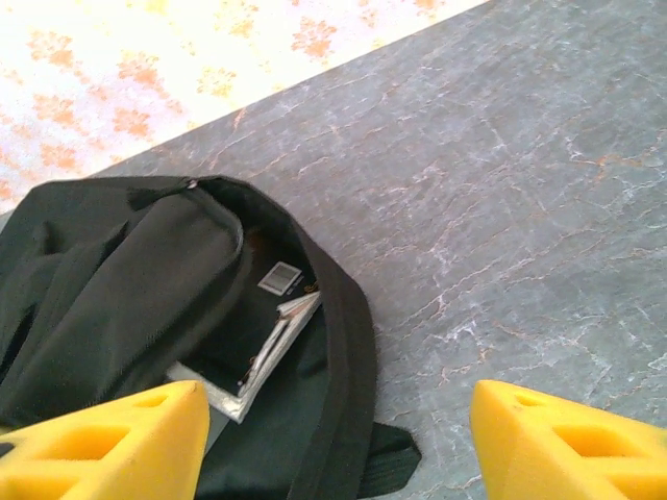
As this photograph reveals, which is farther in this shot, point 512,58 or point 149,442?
point 512,58

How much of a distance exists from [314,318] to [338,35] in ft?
1.20

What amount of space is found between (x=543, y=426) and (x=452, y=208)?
0.31 m

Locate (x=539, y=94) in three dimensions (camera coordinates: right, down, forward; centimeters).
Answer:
(19.0, -14.4, 38.1)

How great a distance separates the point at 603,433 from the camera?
70mm

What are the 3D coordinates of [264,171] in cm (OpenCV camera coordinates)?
(-8.6, -8.8, 47.5)

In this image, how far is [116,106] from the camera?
548mm

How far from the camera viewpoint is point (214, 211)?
0.28 m

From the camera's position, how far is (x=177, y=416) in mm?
78

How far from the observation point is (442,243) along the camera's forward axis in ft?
1.14

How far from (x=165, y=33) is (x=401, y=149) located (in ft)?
1.03

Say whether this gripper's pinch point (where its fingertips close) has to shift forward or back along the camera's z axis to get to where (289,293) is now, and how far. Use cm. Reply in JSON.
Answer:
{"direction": "forward", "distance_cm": 21.5}

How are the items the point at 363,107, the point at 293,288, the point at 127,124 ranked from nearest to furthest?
the point at 293,288 → the point at 363,107 → the point at 127,124

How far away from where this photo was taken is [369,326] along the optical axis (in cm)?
31.2

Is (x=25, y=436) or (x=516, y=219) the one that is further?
(x=516, y=219)

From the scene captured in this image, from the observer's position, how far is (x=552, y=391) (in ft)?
0.88

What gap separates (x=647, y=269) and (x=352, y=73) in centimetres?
37.2

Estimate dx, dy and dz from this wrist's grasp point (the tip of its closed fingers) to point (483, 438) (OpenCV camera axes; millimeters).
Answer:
(31, 6, -6)

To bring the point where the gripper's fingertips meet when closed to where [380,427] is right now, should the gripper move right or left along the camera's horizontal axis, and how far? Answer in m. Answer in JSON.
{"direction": "right", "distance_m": 0.031}

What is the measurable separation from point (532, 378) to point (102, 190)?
39.1 centimetres

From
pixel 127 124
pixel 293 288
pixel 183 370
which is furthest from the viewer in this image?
pixel 127 124

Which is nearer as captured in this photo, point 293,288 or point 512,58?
point 293,288

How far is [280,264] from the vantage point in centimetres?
31.9

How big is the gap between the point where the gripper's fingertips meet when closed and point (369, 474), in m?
0.23

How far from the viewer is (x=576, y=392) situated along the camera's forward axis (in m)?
0.26

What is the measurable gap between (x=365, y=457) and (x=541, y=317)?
158mm

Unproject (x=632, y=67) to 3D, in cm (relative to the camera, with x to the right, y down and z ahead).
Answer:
(26.1, -15.9, 35.8)
